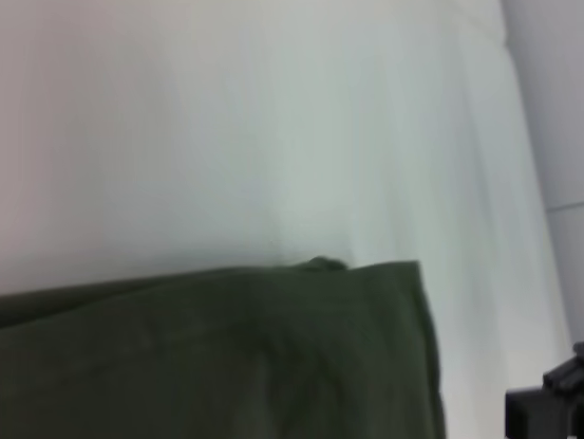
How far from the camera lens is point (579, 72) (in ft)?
2.401

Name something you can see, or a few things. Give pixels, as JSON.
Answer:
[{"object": "shirt", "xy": [202, 380]}]

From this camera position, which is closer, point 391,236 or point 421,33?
point 391,236

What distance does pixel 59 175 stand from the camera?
219mm

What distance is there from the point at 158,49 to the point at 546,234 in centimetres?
56.5

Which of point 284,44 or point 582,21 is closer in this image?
point 284,44

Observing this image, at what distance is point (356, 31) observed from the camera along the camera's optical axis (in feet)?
1.404

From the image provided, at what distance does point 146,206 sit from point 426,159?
285mm

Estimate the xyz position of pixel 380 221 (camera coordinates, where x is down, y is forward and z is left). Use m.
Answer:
(0.001, 0.401, -0.055)

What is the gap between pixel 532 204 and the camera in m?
0.696

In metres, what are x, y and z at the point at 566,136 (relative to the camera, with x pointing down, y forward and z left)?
(-0.094, 0.740, -0.313)

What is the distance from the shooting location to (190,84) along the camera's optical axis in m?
0.282

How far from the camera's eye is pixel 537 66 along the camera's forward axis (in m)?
0.759

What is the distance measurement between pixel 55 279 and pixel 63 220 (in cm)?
2.0

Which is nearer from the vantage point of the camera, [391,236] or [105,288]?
[105,288]

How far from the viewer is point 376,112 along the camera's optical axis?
427mm

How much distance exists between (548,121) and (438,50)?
0.265 meters

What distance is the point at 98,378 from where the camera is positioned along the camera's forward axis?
0.179 metres
